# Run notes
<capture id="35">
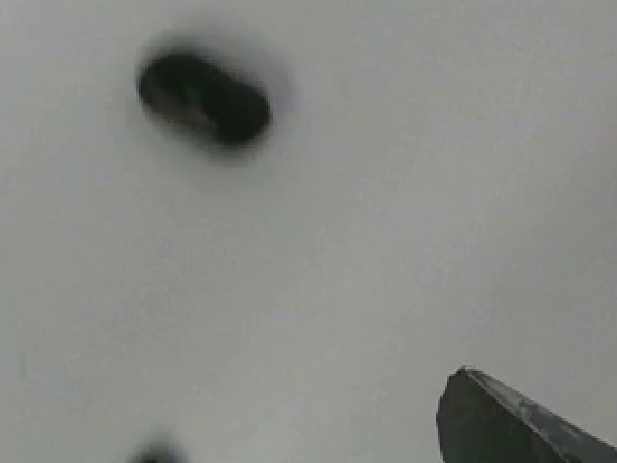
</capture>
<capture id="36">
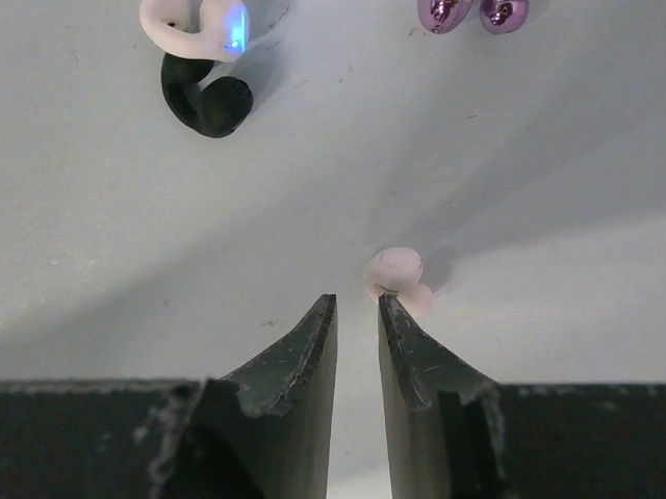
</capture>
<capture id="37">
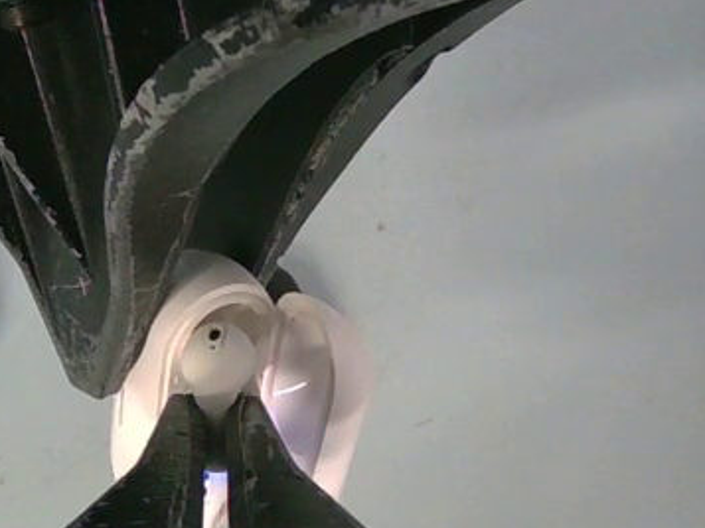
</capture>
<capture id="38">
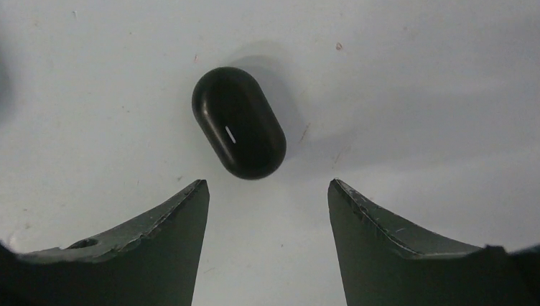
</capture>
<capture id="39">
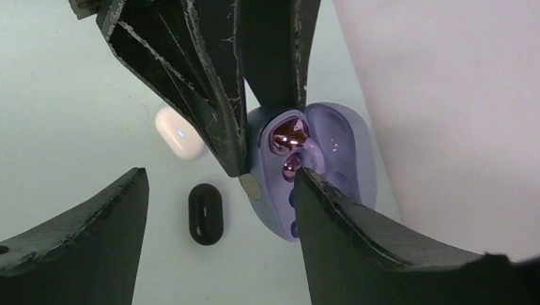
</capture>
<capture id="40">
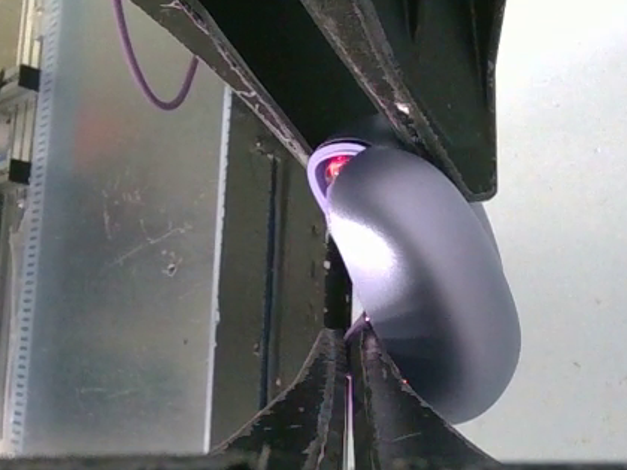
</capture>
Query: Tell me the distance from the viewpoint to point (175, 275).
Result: Depth: 0.588 m.
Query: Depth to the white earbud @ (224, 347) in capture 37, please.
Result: It's roughly 0.141 m from the lens.
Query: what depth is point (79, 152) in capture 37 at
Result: 0.126 m, roughly.
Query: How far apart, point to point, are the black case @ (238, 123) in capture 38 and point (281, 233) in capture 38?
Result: ~0.086 m
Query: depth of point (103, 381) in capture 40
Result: Its depth is about 0.644 m.
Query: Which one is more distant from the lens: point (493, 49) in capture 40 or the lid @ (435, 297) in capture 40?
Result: Point (493, 49) in capture 40, I'd say.
